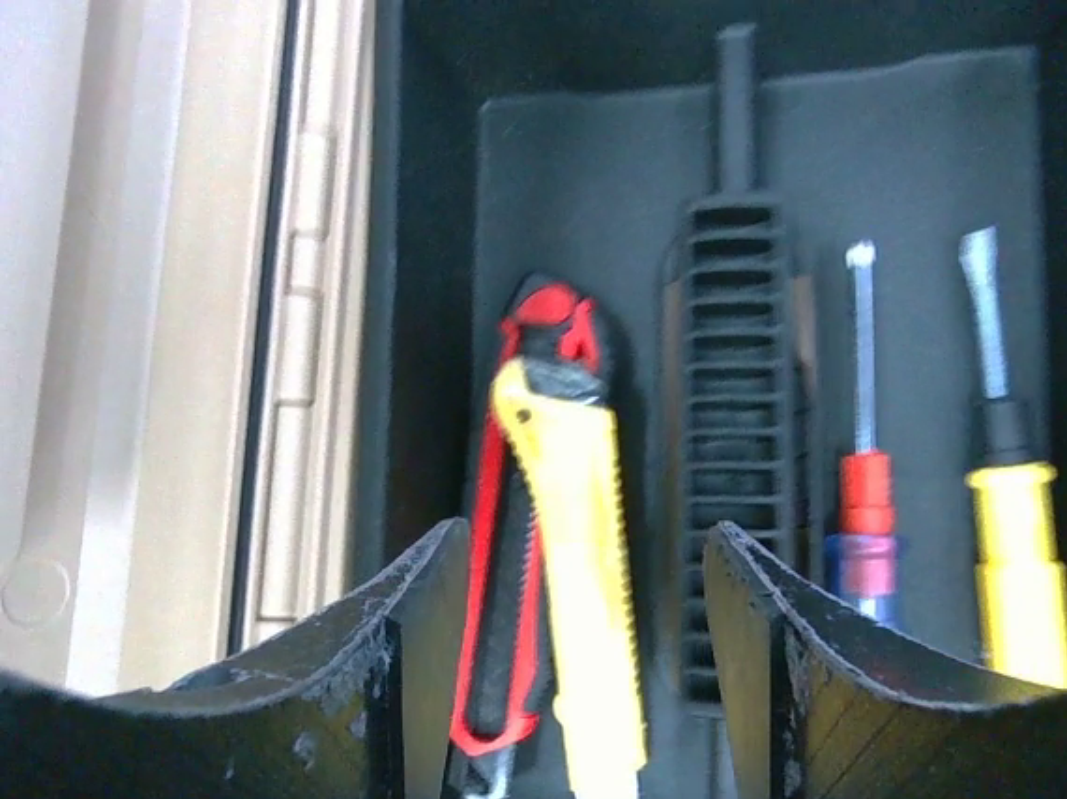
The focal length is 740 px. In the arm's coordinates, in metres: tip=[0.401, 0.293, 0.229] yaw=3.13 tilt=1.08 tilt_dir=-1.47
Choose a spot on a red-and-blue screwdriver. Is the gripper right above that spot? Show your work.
Red-and-blue screwdriver: pixel (862, 526)
Spot straight below the gripper: (644, 554)
Offset right in the picture ≈ 0.062 m
Offset up in the picture ≈ 0.005 m
Picture right, in the arm's axes = (cos(yaw), sin(yaw)) = (cos(3.13), sin(3.13)) = (-1.000, 0.012)
Picture up, in the arm's axes = (-sin(yaw), cos(yaw)) = (-0.012, -1.000)
Move = offset right × picture right + offset up × picture up = 0.062 × (-1.000, 0.012) + 0.005 × (-0.012, -1.000) = (-0.062, -0.004) m
New position = tip + move = (0.401, 0.293) + (-0.062, -0.004) = (0.339, 0.289) m
Distance to move = √((-0.062)² + (-0.004)²) = 0.062 m
Lined up (within 0.02 m)? 0.062 ≥ 0.02, so no
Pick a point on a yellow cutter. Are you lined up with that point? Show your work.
Yellow cutter: pixel (571, 564)
Spot straight below the gripper: (644, 554)
Offset right in the picture ≈ -0.019 m
Offset up in the picture ≈ -0.003 m
Picture right, in the arm's axes = (cos(yaw), sin(yaw)) = (cos(3.13), sin(3.13)) = (-1.000, 0.012)
Picture up, in the arm's axes = (-sin(yaw), cos(yaw)) = (-0.012, -1.000)
Move = offset right × picture right + offset up × picture up = -0.019 × (-1.000, 0.012) + (-0.003) × (-0.012, -1.000) = (0.019, 0.003) m
New position = tip + move = (0.401, 0.293) + (0.019, 0.003) = (0.420, 0.296) m
Distance to move = √(0.019² + 0.003²) = 0.019 m
Lined up (within 0.02 m)? 0.019 < 0.02, so yes
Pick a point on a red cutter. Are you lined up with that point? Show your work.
Red cutter: pixel (491, 599)
Spot straight below the gripper: (644, 554)
Offset right in the picture ≈ -0.046 m
Offset up in the picture ≈ -0.014 m
Picture right, in the arm's axes = (cos(yaw), sin(yaw)) = (cos(3.13), sin(3.13)) = (-1.000, 0.012)
Picture up, in the arm's axes = (-sin(yaw), cos(yaw)) = (-0.012, -1.000)
Move = offset right × picture right + offset up × picture up = -0.046 × (-1.000, 0.012) + (-0.014) × (-0.012, -1.000) = (0.046, 0.013) m
New position = tip + move = (0.401, 0.293) + (0.046, 0.013) = (0.447, 0.306) m
Distance to move = √(0.046² + 0.013²) = 0.048 m
Lined up (within 0.02 m)? 0.048 ≥ 0.02, so no
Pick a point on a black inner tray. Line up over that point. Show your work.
Black inner tray: pixel (899, 152)
Spot straight below the gripper: (644, 554)
Offset right in the picture ≈ 0.083 m
Offset up in the picture ≈ 0.117 m
Picture right, in the arm's axes = (cos(yaw), sin(yaw)) = (cos(3.13), sin(3.13)) = (-1.000, 0.012)
Picture up, in the arm's axes = (-sin(yaw), cos(yaw)) = (-0.012, -1.000)
Move = offset right × picture right + offset up × picture up = 0.083 × (-1.000, 0.012) + 0.117 × (-0.012, -1.000) = (-0.084, -0.116) m
New position = tip + move = (0.401, 0.293) + (-0.084, -0.116) = (0.317, 0.177) m
Distance to move = √((-0.084)² + (-0.116)²) = 0.143 m
Lined up to begin with (within 0.02 m)? 0.143 ≥ 0.02, so no
